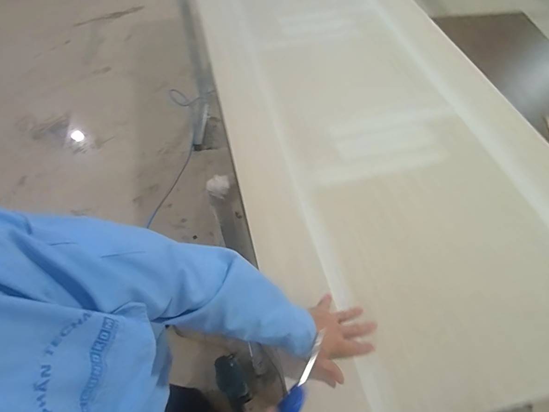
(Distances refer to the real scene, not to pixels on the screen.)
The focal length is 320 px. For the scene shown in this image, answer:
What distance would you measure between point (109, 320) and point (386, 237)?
69.6 centimetres

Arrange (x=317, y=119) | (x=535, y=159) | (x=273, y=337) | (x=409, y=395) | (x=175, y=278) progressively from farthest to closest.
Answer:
1. (x=317, y=119)
2. (x=535, y=159)
3. (x=409, y=395)
4. (x=273, y=337)
5. (x=175, y=278)

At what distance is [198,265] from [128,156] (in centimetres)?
171.6

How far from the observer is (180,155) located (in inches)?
72.96

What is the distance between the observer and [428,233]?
77.9 centimetres

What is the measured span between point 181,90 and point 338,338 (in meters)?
1.877

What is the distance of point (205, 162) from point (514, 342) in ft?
5.134

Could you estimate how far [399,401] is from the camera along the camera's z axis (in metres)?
0.592

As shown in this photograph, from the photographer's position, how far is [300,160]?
0.900m

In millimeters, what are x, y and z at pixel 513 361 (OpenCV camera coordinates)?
(416, 271, 582)

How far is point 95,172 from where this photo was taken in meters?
1.852

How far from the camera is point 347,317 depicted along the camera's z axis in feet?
2.022

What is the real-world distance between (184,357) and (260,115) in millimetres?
1001

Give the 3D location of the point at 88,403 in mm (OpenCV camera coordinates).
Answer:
(-139, 147, 234)

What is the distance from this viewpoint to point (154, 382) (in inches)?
20.67

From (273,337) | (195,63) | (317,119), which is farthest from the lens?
(195,63)

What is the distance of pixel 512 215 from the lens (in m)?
0.718

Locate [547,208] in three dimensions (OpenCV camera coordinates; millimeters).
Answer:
(559, 5, 688)

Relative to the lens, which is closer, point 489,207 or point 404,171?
point 489,207

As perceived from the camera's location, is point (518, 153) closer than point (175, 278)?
No

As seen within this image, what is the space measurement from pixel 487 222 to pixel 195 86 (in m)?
1.825

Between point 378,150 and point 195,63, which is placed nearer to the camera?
point 378,150

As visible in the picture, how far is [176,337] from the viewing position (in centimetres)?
131.8
